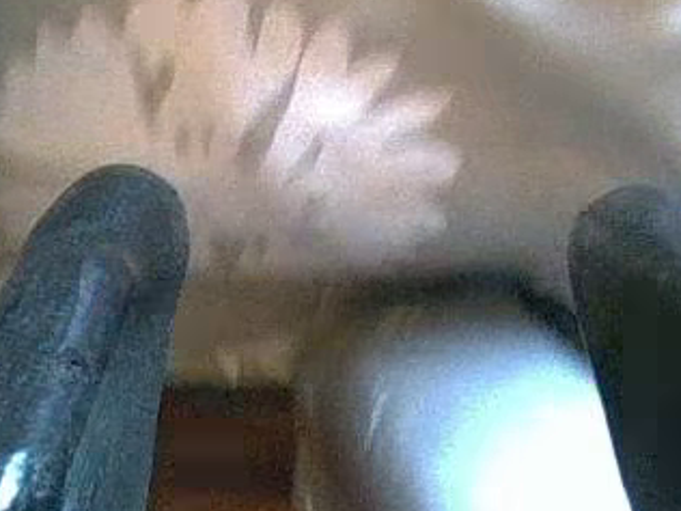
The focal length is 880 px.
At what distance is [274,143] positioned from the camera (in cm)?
19.7

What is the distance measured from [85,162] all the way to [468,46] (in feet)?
0.298

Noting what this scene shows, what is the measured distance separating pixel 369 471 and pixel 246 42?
3.94 inches

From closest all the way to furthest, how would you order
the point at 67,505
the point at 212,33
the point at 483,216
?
1. the point at 67,505
2. the point at 212,33
3. the point at 483,216

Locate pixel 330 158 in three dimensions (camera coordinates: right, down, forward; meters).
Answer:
(-0.003, -0.022, 0.200)

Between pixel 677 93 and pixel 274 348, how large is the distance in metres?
0.174

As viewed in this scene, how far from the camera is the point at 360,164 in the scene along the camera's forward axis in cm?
20.2

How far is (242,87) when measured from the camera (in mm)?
192

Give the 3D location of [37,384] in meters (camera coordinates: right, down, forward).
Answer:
(-0.021, 0.009, 0.061)

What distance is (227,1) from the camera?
187 mm

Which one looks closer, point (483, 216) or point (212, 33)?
point (212, 33)

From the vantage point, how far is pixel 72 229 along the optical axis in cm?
8.0

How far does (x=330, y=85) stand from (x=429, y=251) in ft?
0.169

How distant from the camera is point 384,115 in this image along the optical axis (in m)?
0.198

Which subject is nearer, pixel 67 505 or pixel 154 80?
pixel 67 505

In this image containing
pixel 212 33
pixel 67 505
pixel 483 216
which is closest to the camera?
pixel 67 505

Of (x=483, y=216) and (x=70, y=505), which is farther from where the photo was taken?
(x=483, y=216)

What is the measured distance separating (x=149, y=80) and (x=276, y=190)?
0.126 feet

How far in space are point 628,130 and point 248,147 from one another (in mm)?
89

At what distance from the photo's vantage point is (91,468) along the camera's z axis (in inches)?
2.48

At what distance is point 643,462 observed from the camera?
86 mm

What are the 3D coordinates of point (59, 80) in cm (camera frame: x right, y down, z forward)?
(-6.2, -3.8, 18.7)

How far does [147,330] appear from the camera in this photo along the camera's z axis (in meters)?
0.079
